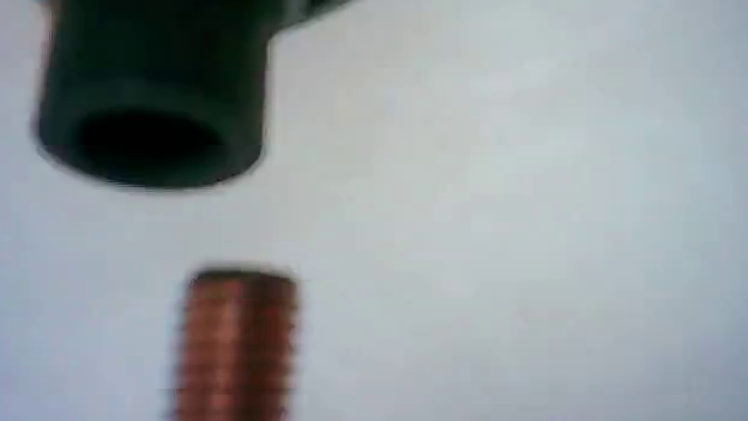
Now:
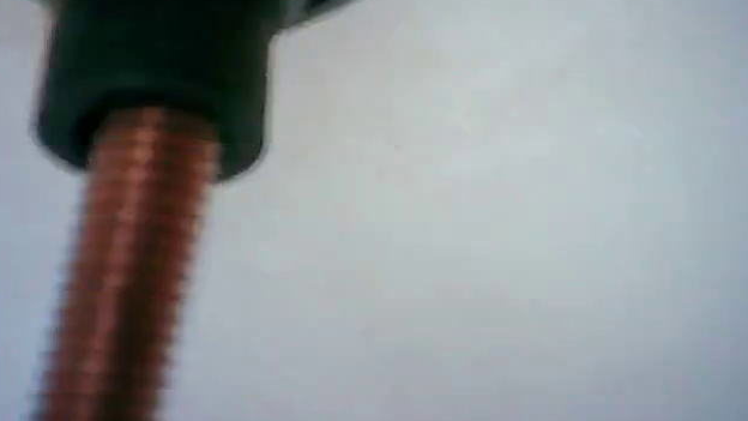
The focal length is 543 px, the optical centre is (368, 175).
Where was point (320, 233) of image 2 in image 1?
[301, 233]
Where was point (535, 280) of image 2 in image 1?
[516, 273]
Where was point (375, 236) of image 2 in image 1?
[357, 235]
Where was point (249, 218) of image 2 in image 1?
[230, 221]
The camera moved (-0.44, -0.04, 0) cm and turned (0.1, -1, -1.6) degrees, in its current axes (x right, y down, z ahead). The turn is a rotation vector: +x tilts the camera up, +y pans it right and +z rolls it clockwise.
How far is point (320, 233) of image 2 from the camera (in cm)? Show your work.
Match in image 1: (301, 233)
Lens distortion: small
Corrected for the turn = (301, 233) rotated by (-0.1, 1, 1.6) degrees = (309, 232)
Disparity in x = 309 - 320 = -11 px
Pixels from centre = 309 - 368 = -59 px
Depth = (focal length · move right - pixels from centre · move ahead) / disparity = (543 · (-0.44) - (-59) · 0) / (-11) = (-238.92 - 0) / (-11) = -238.92 / (-11) = 21.7 cm
